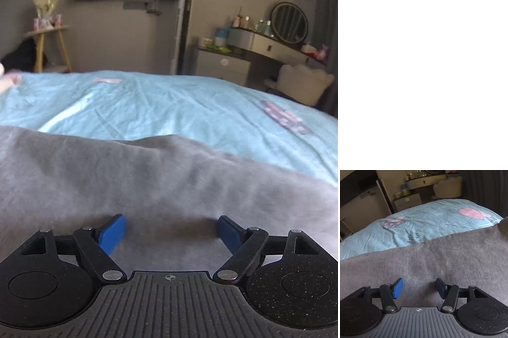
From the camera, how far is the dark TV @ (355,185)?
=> Maybe 1126 mm.
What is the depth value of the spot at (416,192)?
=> 1271 mm from the camera.
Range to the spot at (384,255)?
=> About 227 mm from the camera.
